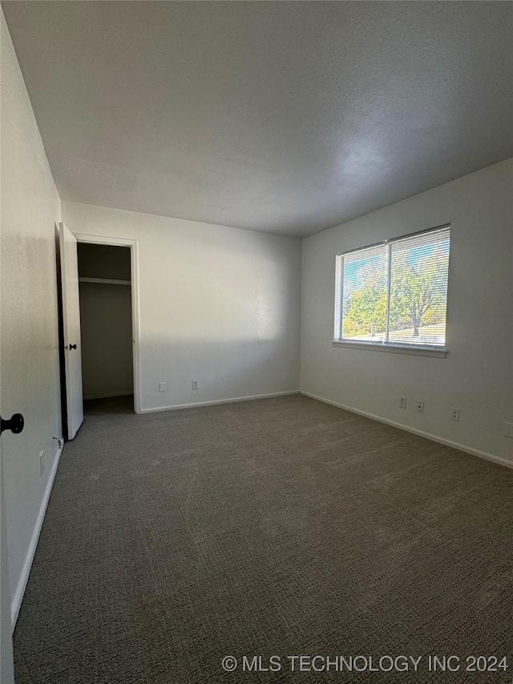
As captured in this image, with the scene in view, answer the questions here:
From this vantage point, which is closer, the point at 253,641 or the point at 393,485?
the point at 253,641

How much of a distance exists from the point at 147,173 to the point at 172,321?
181cm

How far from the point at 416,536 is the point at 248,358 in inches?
126

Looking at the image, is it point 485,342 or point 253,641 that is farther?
point 485,342

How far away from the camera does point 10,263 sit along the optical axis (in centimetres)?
134

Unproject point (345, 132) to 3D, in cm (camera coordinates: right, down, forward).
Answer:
(62, -146, 210)

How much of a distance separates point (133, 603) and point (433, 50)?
288 centimetres

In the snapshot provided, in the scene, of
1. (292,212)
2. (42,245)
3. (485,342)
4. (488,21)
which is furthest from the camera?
(292,212)

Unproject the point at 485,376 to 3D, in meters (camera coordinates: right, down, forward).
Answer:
(2.03, 0.30, 2.68)

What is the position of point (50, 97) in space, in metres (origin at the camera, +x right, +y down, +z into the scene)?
(-1.23, -1.46, 1.80)

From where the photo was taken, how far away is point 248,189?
120 inches

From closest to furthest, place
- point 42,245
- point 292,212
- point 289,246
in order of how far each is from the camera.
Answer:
point 42,245 → point 292,212 → point 289,246

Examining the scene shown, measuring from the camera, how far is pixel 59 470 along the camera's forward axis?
241 centimetres

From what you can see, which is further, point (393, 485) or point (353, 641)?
point (393, 485)

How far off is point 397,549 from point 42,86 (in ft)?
10.6

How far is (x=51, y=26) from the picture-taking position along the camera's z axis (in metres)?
1.38

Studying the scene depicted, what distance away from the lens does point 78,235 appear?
347cm

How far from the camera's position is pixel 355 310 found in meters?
4.05

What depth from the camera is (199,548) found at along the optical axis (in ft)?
5.26

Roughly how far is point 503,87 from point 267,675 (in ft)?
9.75

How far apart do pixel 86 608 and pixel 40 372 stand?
1353 mm

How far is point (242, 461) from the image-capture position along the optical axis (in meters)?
2.58

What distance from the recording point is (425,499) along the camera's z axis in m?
2.04
